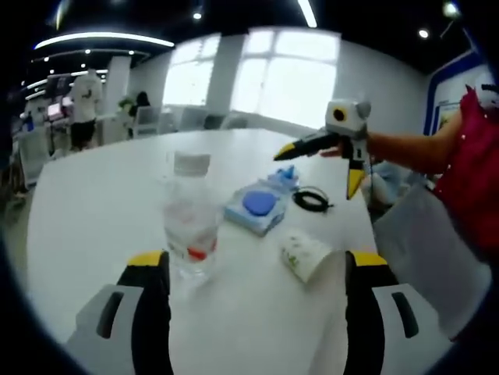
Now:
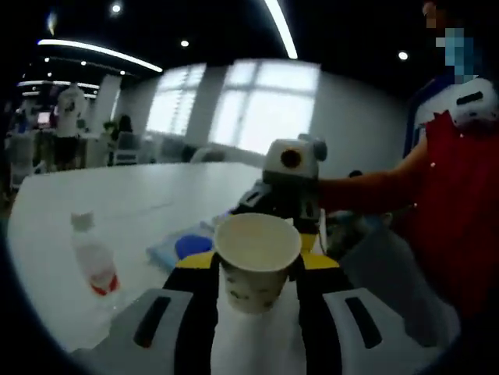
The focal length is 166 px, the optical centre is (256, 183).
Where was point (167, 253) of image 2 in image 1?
[237, 210]
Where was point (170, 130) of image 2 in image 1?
[188, 101]
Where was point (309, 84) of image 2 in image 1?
[331, 53]
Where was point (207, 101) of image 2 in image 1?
[225, 70]
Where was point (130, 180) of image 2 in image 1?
[166, 147]
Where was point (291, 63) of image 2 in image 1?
[310, 31]
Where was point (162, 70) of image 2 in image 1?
[174, 44]
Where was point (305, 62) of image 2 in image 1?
[325, 30]
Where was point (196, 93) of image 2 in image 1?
[213, 63]
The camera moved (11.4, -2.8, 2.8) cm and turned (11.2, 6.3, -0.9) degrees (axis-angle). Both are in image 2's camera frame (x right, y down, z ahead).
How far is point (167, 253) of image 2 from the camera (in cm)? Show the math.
In image 1: (237, 210)
Lens distortion: too large to triangulate
Depth: about 30.1 cm
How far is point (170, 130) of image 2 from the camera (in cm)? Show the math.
In image 1: (188, 101)
Lens distortion: too large to triangulate
Depth: about 335.8 cm
